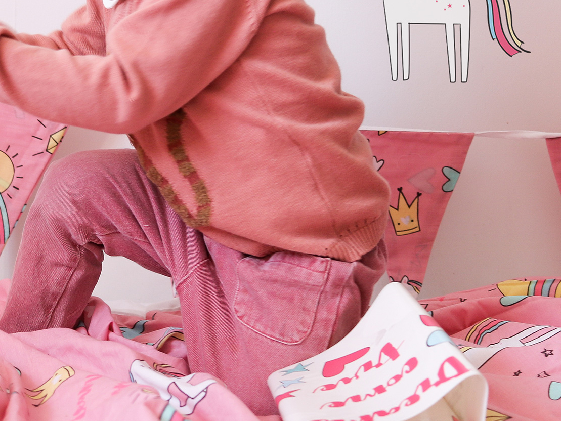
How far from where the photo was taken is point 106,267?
1668mm

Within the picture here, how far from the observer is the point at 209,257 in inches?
44.2

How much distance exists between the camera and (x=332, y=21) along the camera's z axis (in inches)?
62.3

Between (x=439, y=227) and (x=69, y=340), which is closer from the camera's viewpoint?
(x=69, y=340)

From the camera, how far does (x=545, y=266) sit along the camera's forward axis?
1.68 metres

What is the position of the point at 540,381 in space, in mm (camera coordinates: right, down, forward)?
(285, 188, 1090)

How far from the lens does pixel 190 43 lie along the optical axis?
959 mm

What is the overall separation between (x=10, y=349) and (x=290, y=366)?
0.32 metres

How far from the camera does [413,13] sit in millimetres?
1547

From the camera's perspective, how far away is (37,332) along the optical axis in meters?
1.13

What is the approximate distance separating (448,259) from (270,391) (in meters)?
0.71

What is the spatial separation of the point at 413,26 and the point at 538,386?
70 centimetres

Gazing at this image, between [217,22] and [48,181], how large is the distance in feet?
1.11

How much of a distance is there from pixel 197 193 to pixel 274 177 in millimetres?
94

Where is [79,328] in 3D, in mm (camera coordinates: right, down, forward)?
(-268, 157, 1223)

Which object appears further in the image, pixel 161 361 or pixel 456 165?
pixel 456 165

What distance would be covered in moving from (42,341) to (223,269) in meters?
0.24

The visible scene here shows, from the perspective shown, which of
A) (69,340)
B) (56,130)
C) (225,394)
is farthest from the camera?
(56,130)

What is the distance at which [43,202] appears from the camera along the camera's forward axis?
1.15 m

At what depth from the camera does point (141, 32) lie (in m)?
0.95

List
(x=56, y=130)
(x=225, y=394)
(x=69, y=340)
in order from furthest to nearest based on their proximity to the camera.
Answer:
1. (x=56, y=130)
2. (x=69, y=340)
3. (x=225, y=394)

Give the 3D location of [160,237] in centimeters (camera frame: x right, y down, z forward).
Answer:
(-15, 3, 114)

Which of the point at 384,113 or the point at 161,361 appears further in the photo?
the point at 384,113
